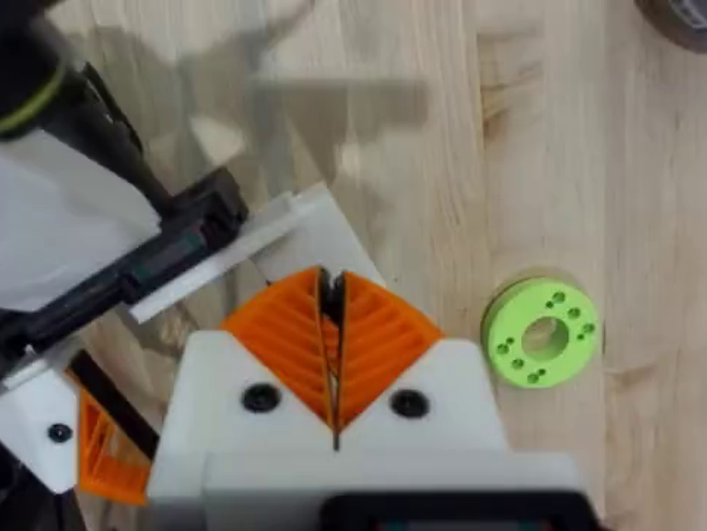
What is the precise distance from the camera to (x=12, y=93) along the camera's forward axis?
0.09m

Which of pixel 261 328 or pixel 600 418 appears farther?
pixel 600 418

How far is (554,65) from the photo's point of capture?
383mm

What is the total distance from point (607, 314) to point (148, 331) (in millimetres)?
363

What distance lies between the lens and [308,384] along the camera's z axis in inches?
5.16

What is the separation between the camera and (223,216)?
0.632 feet

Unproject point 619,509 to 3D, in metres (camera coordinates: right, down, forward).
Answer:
(0.241, 0.222, 0.509)

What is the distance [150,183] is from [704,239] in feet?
1.40

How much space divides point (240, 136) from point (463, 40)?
16.5cm

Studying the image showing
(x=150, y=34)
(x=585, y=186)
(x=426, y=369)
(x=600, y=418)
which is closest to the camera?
(x=426, y=369)

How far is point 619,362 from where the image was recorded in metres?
0.46

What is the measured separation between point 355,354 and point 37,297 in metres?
0.11

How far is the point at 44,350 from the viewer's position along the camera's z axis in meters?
0.21

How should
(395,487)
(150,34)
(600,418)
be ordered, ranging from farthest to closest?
(600,418), (150,34), (395,487)

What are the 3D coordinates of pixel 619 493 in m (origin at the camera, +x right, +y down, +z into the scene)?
(0.239, 0.205, 0.504)

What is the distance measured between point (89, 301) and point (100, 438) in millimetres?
82

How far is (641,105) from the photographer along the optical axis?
40.0cm

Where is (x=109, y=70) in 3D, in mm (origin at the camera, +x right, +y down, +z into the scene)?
(-160, -129, 344)

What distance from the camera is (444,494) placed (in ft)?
0.32

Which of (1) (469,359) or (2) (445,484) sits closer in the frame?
(2) (445,484)

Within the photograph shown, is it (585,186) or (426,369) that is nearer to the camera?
(426,369)

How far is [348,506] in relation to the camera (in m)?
0.09

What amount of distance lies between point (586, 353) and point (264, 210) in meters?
0.32
